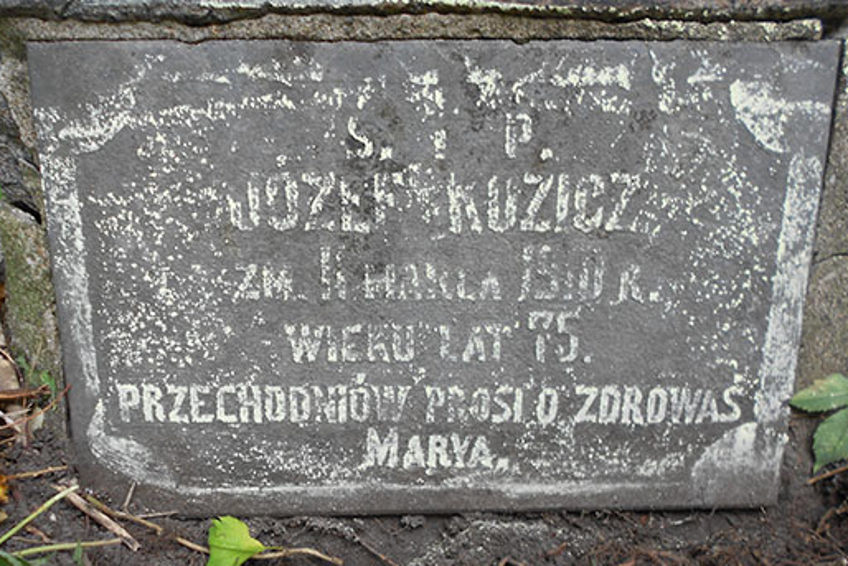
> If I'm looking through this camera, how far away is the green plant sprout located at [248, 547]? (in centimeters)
47.7 centimeters or so.
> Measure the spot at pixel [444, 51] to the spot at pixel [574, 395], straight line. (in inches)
Looks like 8.1 inches.
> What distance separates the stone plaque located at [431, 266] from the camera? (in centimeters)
It's roughly 46.6 centimeters from the lens.
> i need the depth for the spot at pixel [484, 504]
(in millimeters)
Depth: 500 millimeters.
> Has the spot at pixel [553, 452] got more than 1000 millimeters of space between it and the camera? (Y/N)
N
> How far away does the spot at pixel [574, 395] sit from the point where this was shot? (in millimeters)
About 485 millimeters from the camera.
